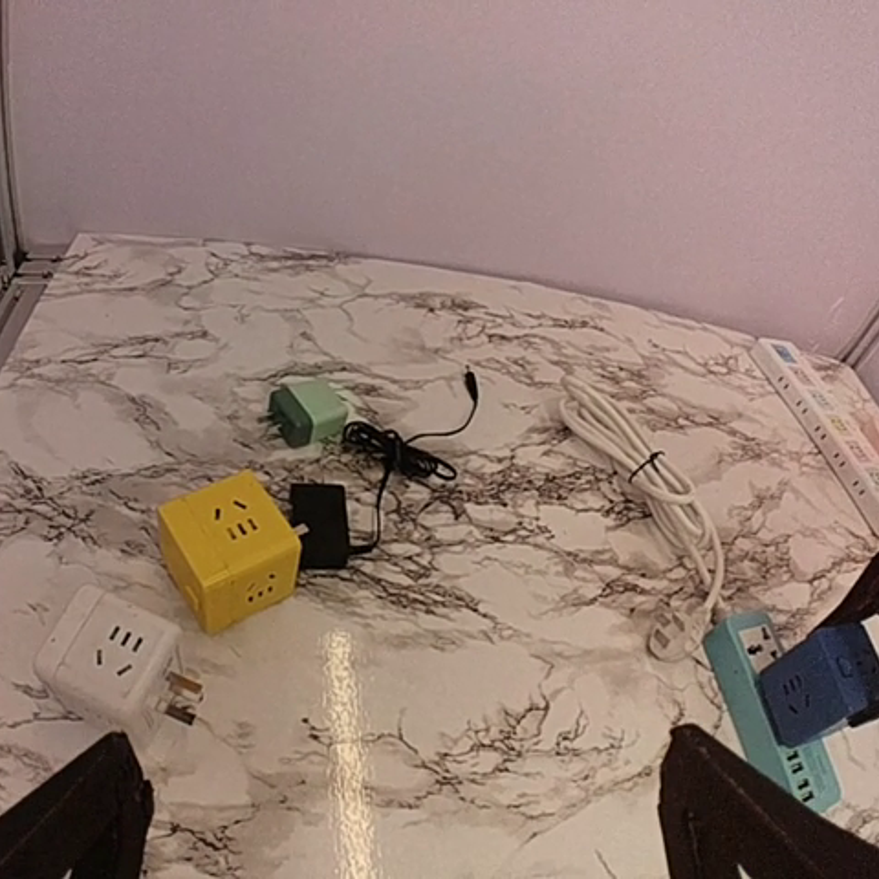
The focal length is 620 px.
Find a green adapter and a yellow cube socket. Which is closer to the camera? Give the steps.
Green adapter: pixel (308, 412), depth ~ 42.7 cm
Yellow cube socket: pixel (231, 548), depth ~ 30.8 cm
Compare the depths: 30.8 < 42.7
Closer: yellow cube socket
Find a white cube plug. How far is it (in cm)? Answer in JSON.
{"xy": [108, 654], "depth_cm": 25.4}
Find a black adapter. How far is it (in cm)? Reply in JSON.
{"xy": [321, 524], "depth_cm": 37.3}
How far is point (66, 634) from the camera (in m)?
0.254
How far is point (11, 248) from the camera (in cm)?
53.1
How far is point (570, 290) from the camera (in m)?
0.701
